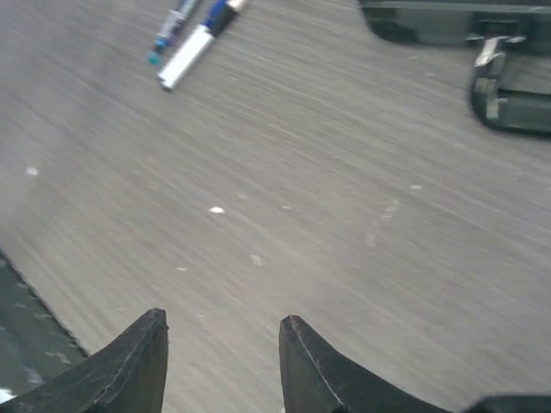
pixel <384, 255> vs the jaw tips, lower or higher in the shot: higher
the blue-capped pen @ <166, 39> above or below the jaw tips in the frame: above
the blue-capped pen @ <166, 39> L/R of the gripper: left
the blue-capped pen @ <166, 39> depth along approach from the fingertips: 43.0 centimeters
